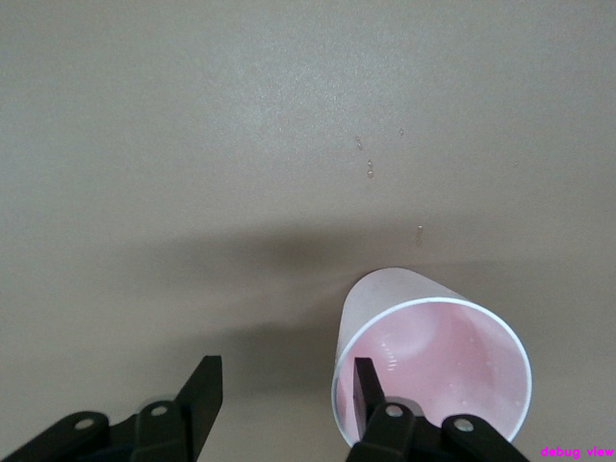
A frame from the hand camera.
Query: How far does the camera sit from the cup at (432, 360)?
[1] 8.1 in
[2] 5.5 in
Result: [1] 8.1 in
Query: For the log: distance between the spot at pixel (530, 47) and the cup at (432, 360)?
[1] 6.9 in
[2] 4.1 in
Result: [1] 6.9 in
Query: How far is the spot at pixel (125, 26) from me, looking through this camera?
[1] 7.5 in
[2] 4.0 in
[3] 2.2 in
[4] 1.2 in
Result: [1] 7.5 in
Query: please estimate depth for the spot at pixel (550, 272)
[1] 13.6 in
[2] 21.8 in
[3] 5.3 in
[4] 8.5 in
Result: [4] 8.5 in
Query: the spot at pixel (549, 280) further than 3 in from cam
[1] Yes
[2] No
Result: [1] Yes
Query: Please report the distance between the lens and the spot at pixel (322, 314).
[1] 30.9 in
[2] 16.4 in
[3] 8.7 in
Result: [3] 8.7 in
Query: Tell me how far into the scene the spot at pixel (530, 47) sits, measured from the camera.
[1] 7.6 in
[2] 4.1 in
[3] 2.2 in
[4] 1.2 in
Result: [1] 7.6 in
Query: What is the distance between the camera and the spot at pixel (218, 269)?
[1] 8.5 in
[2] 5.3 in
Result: [1] 8.5 in
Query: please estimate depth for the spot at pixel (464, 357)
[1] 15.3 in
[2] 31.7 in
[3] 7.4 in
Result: [3] 7.4 in
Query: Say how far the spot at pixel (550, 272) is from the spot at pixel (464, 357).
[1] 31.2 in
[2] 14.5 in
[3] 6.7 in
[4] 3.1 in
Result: [4] 3.1 in
